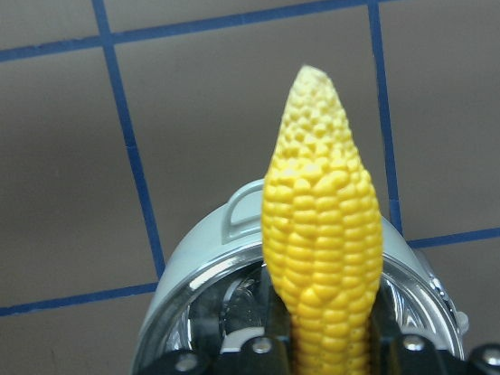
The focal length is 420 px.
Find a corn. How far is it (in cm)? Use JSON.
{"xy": [320, 216], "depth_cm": 12.7}
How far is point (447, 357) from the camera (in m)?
0.116
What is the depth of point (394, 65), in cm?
38.8
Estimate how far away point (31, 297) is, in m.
0.411
